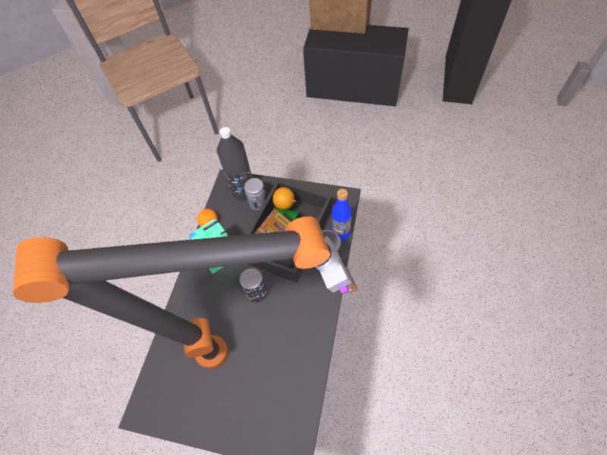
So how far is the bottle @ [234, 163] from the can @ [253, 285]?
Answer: It's about 1.3 feet.
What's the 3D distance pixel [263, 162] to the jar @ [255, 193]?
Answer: ~3.5 feet
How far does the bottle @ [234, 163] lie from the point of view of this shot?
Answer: Close to 4.3 feet.
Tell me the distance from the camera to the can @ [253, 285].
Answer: 3.9 feet, roughly.
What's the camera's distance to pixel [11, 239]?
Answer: Pixel [11, 239] sits about 7.4 feet away.
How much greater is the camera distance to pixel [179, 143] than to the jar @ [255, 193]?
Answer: Approximately 3.8 feet.
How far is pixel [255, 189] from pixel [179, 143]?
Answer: 4.5 feet or so.
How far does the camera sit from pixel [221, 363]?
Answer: Around 3.9 feet.
